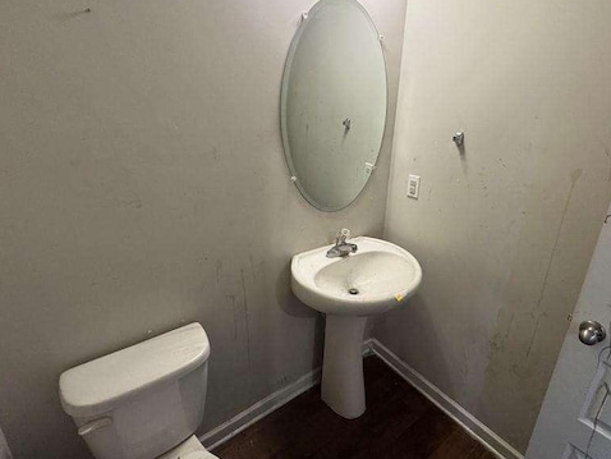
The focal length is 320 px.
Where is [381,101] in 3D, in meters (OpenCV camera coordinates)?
(0.35, -0.58, 1.39)

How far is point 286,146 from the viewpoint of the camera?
1197mm

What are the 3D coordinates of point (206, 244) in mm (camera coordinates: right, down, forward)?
(-333, 48, 1153)

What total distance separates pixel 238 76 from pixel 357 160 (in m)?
0.63

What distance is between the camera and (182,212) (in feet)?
3.53

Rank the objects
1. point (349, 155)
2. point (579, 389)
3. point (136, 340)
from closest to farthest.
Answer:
1. point (579, 389)
2. point (136, 340)
3. point (349, 155)

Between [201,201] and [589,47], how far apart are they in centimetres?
127

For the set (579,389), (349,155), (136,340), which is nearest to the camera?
(579,389)

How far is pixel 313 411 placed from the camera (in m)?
1.61

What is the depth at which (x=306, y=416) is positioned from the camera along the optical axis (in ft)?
5.23

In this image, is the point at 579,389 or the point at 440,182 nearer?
the point at 579,389

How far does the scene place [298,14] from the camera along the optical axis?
3.51ft

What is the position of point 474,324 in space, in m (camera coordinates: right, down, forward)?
(0.74, 0.40, 1.34)

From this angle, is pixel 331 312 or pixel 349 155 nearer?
pixel 331 312

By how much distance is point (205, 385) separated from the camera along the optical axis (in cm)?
114

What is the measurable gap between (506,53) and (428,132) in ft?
1.31

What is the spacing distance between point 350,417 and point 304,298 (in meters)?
0.73

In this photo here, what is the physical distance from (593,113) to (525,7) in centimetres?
41

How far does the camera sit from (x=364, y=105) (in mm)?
1356

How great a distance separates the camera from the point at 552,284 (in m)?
1.04

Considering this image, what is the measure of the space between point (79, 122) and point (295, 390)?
1.46 metres

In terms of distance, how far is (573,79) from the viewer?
2.82ft
